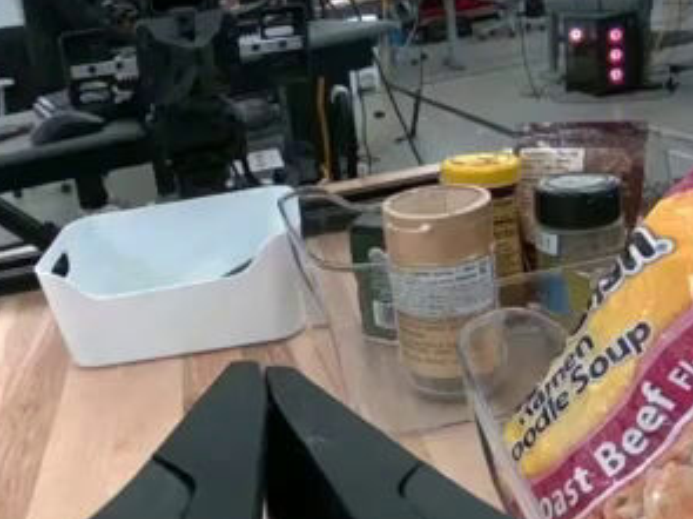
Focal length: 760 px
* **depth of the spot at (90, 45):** 61.5 centimeters.
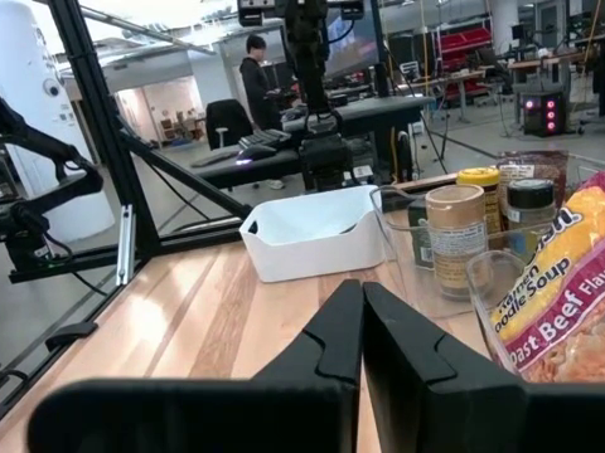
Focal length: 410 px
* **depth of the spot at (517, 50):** 474.4 centimeters.
